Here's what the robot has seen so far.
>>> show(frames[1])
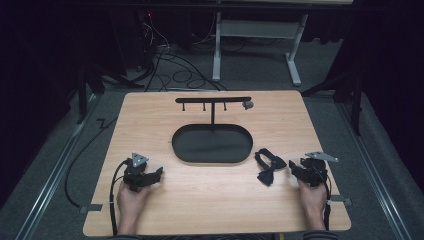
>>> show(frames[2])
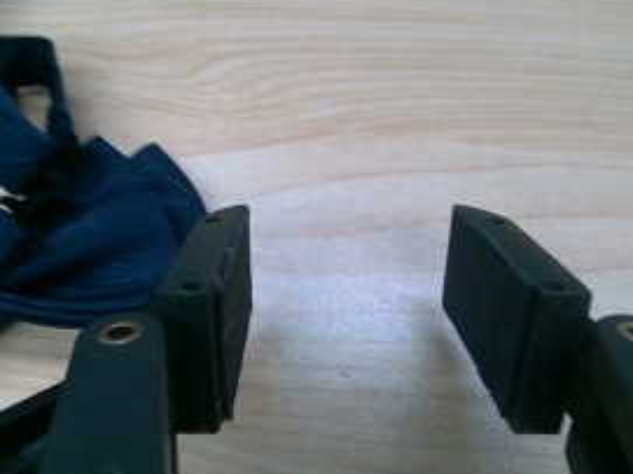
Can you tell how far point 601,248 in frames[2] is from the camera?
0.129 meters

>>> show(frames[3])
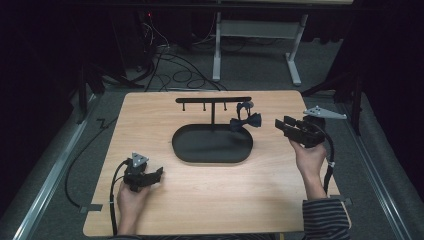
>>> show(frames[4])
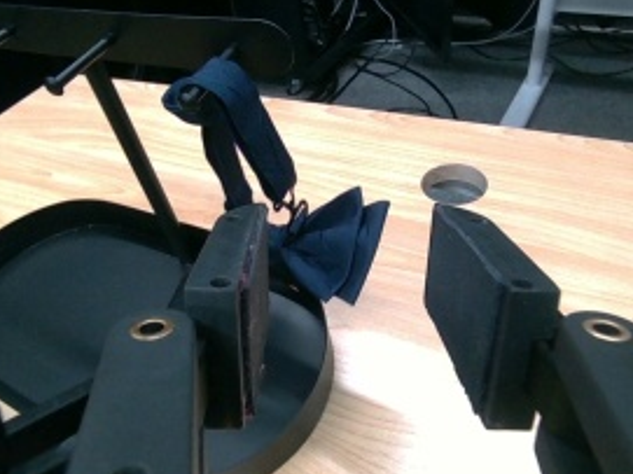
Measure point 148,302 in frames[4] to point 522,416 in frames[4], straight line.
0.312 meters

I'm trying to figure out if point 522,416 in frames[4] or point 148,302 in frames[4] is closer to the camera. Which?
point 522,416 in frames[4]

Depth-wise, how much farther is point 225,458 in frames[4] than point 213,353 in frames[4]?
0.191 meters

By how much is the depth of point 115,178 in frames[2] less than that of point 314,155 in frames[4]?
0.324 meters

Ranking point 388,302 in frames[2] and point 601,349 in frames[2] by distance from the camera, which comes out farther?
point 388,302 in frames[2]

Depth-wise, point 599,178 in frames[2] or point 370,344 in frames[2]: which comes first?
point 370,344 in frames[2]

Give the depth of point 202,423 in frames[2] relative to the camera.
0.075 meters

